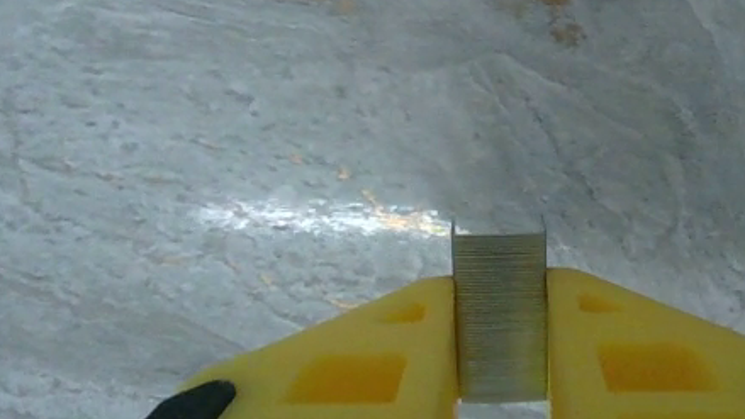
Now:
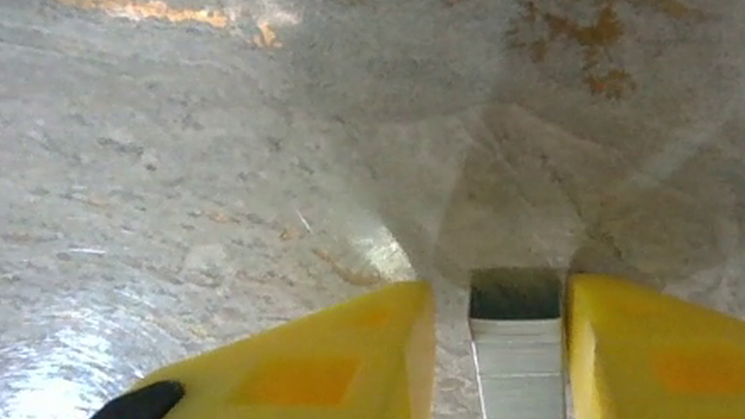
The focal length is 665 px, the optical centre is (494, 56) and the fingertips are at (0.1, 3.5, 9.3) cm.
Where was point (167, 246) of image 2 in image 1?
[254, 188]
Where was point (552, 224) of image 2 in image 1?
[537, 163]
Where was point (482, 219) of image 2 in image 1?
[485, 158]
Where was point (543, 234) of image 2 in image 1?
[531, 173]
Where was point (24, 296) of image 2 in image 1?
[144, 239]
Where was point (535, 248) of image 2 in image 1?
[525, 187]
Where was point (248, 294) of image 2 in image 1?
[308, 236]
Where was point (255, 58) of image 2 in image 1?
[335, 22]
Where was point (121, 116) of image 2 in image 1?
[243, 70]
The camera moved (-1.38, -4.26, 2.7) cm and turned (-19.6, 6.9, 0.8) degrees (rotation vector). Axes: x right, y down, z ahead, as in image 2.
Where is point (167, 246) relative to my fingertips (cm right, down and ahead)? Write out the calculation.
Same point in image 1: (254, 188)
Lens distortion: small
Corrected for the turn = (254, 188) rotated by (19.6, -6.9, -0.8) degrees = (162, -37)
Shift in y = -37 - 246 = -283 px
Pixels from centre = -37 - 56 = -93 px
Depth = (focal length × move down - pixels from centre × move ahead) / shift = (665 × (-4.26) - (-93) × 2.7) / (-283) = (-2832.9 - (-251.1)) / (-283) = -2581.8 / (-283) = 9.1 cm
Right of the camera = (x - centre x) × depth / focal length = (167 - 494) × 9.1 / 665 = -4.5 cm
Down from the camera = (y - centre y) × depth / focal length = (246 - 56) × 9.1 / 665 = 2.6 cm
Offset = (right, down, depth) - fingertips = (-4.5, 2.6, 9.1) - (0.1, 3.5, 9.3) = (-4.6, -0.9, -0.2) cm
Would the fingertips close on that exact spot? maybe
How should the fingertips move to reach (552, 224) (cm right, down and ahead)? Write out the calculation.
Same point in image 1: (537, 163)
Lens distortion: small
Corrected for the turn = (537, 163) rotated by (19.6, -6.9, -0.8) degrees = (456, -67)
Shift in y = -67 - 224 = -291 px
Pixels from centre = -67 - 56 = -123 px
Depth = (focal length × move down - pixels from centre × move ahead) / shift = (665 × (-4.26) - (-123) × 2.7) / (-291) = (-2832.9 - (-332.1)) / (-291) = -2500.8 / (-291) = 8.6 cm
Right of the camera = (x - centre x) × depth / focal length = (552 - 494) × 8.6 / 665 = 0.8 cm
Down from the camera = (y - centre y) × depth / focal length = (224 - 56) × 8.6 / 665 = 2.2 cm
Offset = (right, down, depth) - fingertips = (0.8, 2.2, 8.6) - (0.1, 3.5, 9.3) = (0.7, -1.3, -0.7) cm
Would the fingertips close on that exact spot? maybe
